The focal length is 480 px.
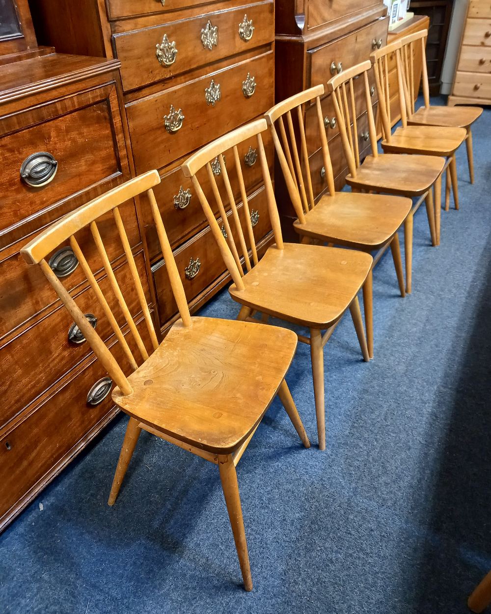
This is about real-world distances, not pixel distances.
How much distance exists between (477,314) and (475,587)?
119 centimetres

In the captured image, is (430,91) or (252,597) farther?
(430,91)

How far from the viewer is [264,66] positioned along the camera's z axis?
1.89 meters

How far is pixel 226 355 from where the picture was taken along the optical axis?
4.05ft

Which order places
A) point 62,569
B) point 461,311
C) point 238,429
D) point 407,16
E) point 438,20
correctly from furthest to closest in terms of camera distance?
point 438,20 → point 407,16 → point 461,311 → point 62,569 → point 238,429

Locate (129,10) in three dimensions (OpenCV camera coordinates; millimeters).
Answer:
(-300, -769, 1240)

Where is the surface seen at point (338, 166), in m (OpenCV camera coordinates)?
(0.51, -0.77, 2.62)

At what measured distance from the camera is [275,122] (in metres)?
2.24

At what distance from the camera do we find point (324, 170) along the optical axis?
2467 millimetres

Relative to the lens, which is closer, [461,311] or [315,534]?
[315,534]

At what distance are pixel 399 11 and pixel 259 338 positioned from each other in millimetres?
3286

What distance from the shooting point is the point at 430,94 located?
4707 millimetres

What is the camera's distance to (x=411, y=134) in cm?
250

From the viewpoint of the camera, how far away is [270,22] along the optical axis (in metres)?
1.83

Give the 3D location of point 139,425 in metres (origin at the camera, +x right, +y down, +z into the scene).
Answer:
(-0.28, 0.32, 1.28)

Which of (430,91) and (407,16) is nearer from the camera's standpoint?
(407,16)

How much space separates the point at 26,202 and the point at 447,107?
261cm

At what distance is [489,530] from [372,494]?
315 millimetres

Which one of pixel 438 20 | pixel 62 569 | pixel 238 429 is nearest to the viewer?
pixel 238 429

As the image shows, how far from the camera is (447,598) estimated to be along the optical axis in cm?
117

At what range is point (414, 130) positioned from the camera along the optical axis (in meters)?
2.54

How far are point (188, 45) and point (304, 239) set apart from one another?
79 centimetres

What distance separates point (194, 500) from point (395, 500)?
0.59m
